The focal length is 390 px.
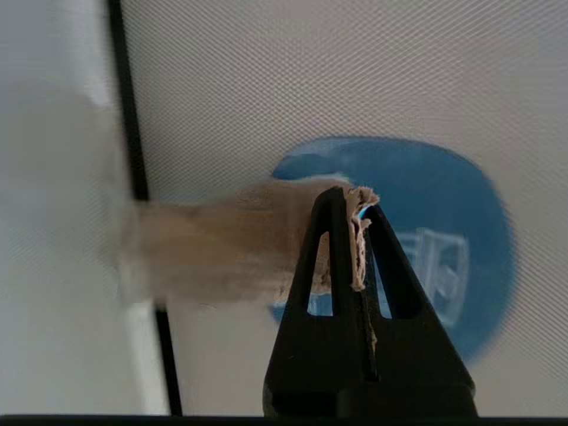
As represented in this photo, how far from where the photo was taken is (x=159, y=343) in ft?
0.54

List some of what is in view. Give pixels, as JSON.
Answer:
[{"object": "strip", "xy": [216, 248]}, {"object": "blue sticker", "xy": [441, 236]}]

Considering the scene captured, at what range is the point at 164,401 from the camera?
0.559 feet

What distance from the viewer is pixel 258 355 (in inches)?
6.73

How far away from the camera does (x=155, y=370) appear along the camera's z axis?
163 millimetres
